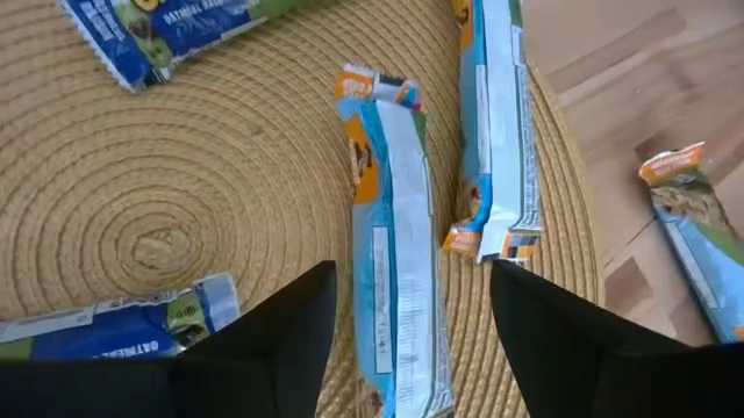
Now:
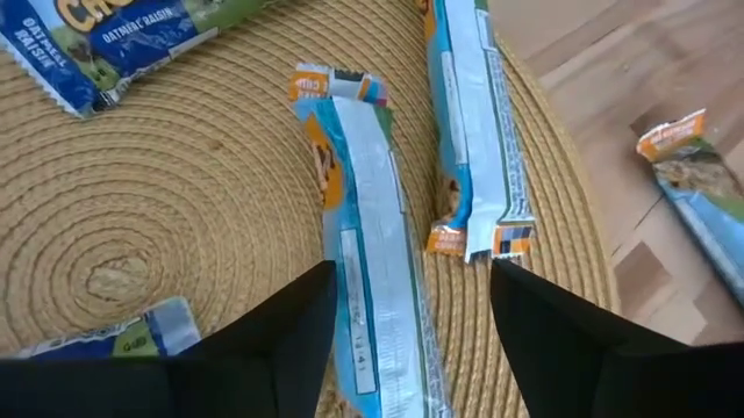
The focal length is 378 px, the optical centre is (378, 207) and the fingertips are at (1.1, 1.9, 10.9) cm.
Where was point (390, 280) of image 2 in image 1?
[413, 274]
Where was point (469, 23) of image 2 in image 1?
[504, 39]
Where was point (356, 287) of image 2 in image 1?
[383, 278]
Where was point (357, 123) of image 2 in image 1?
[396, 127]
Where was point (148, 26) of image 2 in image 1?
[206, 9]
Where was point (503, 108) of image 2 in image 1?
[527, 124]
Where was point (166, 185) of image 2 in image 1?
[208, 164]
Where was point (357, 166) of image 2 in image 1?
[394, 168]
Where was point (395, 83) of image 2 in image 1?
[426, 86]
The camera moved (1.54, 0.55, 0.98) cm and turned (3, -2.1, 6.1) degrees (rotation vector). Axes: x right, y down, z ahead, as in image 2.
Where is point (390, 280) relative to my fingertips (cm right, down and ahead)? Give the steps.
In image 1: (413, 274)
Lens distortion: small
Without the rotation = (413, 274) rotated by (-3, 2.1, -6.1) degrees = (436, 290)
Disparity in x = 436 - 390 = 46 px
Pixels from centre = 436 - 378 = 58 px
Depth = (focal length × move right - pixels from centre × move ahead) / disparity = (378 × 1.54 - 58 × 0.98) / 46 = (582.12 - 56.84) / 46 = 525.28 / 46 = 11.4 cm
Right of the camera = (x - centre x) × depth / focal length = (390 - 378) × 11.4 / 378 = 0.4 cm
Down from the camera = (y - centre y) × depth / focal length = (280 - 207) × 11.4 / 378 = 2.2 cm
From the fingertips = (right, down, depth) - fingertips = (0.4, 2.2, 11.4) - (1.1, 1.9, 10.9) = (-0.7, 0.3, 0.5) cm
Is that point where the fingertips would close? yes
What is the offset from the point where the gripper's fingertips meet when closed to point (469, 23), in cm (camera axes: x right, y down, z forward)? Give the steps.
In image 1: (504, 39)
Lens distortion: small
Without the rotation = (504, 39) rotated by (-3, 2.1, -6.1) degrees = (499, 47)
Disparity in x = 499 - 469 = 30 px
Pixels from centre = 499 - 378 = 121 px
Depth = (focal length × move right - pixels from centre × move ahead) / disparity = (378 × 1.54 - 121 × 0.98) / 30 = (582.12 - 118.58) / 30 = 463.54 / 30 = 15.5 cm
Right of the camera = (x - centre x) × depth / focal length = (469 - 378) × 15.5 / 378 = 3.7 cm
Down from the camera = (y - centre y) × depth / focal length = (23 - 207) × 15.5 / 378 = -7.5 cm
From the fingertips = (right, down, depth) - fingertips = (3.7, -7.5, 15.5) - (1.1, 1.9, 10.9) = (2.6, -9.4, 4.6) cm
Is that point where the fingertips would close? no
